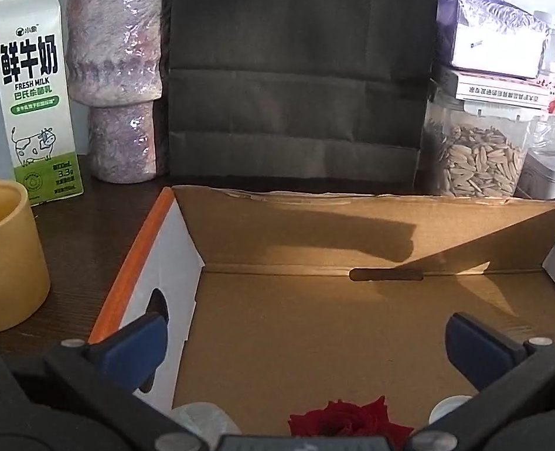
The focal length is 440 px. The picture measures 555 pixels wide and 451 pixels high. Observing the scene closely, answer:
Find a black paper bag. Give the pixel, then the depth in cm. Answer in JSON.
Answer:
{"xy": [307, 35], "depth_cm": 38.2}

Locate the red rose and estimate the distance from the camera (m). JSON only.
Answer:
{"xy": [350, 417], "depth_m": 0.175}

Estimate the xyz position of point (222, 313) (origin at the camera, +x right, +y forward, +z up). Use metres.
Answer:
(-0.038, 0.291, -0.060)

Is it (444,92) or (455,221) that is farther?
(444,92)

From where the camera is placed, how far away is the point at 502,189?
0.421m

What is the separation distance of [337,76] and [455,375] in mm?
285

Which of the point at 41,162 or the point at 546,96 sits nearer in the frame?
the point at 546,96

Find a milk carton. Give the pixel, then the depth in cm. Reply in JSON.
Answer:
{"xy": [35, 91], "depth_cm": 36.7}

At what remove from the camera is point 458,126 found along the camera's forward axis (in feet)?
1.298

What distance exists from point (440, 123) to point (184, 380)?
13.34 inches

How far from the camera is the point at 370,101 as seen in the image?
40.0cm

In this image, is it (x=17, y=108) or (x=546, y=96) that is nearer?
(x=546, y=96)

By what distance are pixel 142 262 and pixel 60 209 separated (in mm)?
242

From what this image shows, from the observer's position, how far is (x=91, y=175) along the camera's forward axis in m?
0.485

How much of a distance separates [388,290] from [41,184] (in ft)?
1.162

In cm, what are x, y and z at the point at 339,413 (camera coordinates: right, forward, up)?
(2.6, 18.0, -8.4)

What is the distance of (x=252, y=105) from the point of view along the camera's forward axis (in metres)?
0.417

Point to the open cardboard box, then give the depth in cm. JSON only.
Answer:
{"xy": [369, 228], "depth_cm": 31.1}

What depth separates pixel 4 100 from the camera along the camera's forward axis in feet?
1.158

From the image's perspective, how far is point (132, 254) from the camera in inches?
8.85

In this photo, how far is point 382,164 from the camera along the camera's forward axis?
424 millimetres
